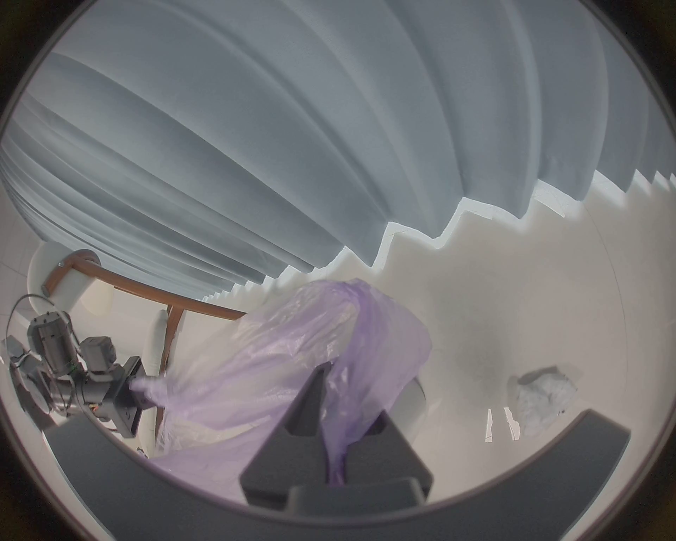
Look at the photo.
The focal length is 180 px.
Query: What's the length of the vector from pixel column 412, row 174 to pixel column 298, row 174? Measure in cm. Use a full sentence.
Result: The estimated distance from pixel column 298, row 174 to pixel column 412, row 174 is 19.2 cm.
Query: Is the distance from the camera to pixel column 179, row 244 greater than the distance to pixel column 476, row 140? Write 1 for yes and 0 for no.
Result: 1
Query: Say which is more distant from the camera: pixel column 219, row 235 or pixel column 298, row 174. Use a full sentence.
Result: Between pixel column 219, row 235 and pixel column 298, row 174, the object deeper in the scene is pixel column 219, row 235.
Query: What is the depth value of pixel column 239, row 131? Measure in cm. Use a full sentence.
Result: From the lens, pixel column 239, row 131 is about 20.8 cm away.
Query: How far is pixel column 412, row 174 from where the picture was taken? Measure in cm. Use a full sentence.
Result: Looking through the camera, pixel column 412, row 174 is about 26.3 cm away.
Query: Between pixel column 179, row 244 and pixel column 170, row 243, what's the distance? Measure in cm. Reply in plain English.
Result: Straight-line distance, pixel column 179, row 244 to pixel column 170, row 243: 3.7 cm.
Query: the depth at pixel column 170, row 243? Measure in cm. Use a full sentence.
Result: Relative to the camera, pixel column 170, row 243 sits at a depth of 51.5 cm.
